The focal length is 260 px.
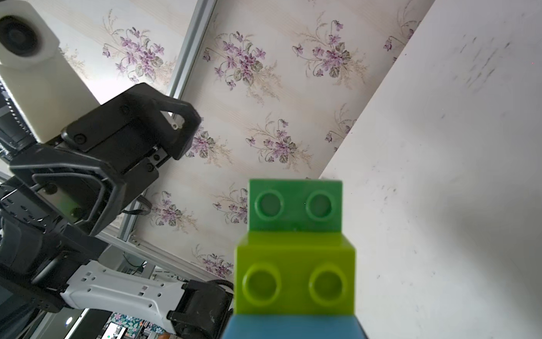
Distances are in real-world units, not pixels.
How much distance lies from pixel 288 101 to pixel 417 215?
0.45m

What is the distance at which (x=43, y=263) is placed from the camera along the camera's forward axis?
45.0 centimetres

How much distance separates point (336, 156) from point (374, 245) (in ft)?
1.04

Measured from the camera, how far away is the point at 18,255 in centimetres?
40.6

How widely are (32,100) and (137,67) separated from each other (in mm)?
504

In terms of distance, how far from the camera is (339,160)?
1.743 ft

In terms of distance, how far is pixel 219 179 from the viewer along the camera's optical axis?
0.73 m

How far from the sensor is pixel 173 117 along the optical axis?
0.23m

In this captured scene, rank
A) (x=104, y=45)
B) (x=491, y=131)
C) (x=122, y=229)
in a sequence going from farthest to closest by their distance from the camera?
(x=122, y=229)
(x=104, y=45)
(x=491, y=131)

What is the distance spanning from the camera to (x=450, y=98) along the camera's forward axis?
277 millimetres

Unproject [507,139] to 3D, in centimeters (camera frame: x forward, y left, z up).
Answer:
(18.4, -18.2, 2.1)

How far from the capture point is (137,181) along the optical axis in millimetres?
222

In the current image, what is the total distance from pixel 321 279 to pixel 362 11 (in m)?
0.61

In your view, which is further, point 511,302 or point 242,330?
point 511,302

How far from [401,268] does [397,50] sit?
19.68 inches

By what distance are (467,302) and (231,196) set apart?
636mm

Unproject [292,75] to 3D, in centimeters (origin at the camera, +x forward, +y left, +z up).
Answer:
(61.4, -5.4, 20.5)

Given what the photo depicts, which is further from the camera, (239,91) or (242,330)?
(239,91)

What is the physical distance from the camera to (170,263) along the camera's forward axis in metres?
0.83

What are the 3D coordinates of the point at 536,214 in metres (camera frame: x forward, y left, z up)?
(0.141, -0.160, -0.025)

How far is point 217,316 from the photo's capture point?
43.7 cm

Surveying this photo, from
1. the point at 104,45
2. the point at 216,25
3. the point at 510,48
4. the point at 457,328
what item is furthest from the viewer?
the point at 104,45

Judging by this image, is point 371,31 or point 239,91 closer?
point 371,31
